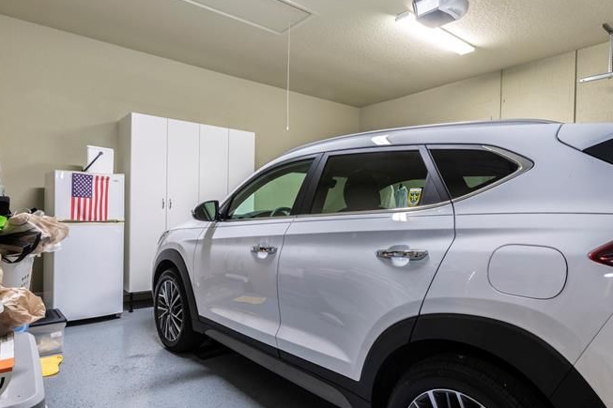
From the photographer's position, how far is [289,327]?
70.7 inches

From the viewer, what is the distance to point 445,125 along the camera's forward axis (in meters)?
1.49

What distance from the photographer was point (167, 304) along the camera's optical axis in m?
2.93

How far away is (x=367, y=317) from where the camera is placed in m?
1.41

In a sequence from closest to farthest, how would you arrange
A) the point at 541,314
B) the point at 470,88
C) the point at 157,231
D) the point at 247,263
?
1. the point at 541,314
2. the point at 247,263
3. the point at 157,231
4. the point at 470,88

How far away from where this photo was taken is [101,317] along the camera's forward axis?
3.92 m

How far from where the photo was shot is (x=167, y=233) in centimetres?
303

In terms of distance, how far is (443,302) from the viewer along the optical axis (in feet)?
3.82

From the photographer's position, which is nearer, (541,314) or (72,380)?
(541,314)

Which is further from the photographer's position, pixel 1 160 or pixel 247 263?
pixel 1 160

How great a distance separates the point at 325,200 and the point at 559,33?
3.80m

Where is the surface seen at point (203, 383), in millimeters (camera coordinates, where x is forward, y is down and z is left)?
(2372, 1147, 645)

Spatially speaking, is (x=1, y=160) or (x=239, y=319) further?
(x=1, y=160)

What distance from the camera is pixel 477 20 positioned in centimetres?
377

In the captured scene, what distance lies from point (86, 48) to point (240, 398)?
14.1 feet

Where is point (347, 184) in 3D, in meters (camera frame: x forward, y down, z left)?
(1.79, -0.09, -0.21)

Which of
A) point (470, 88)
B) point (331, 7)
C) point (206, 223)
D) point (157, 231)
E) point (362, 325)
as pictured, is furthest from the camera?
point (470, 88)

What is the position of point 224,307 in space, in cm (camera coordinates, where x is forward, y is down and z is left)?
(229, 64, 49)

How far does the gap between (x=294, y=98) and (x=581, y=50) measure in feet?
13.1

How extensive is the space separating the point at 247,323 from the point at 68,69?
12.9ft

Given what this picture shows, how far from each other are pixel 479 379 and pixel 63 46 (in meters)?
5.15

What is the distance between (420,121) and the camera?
242 inches

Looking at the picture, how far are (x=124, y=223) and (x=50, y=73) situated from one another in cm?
178
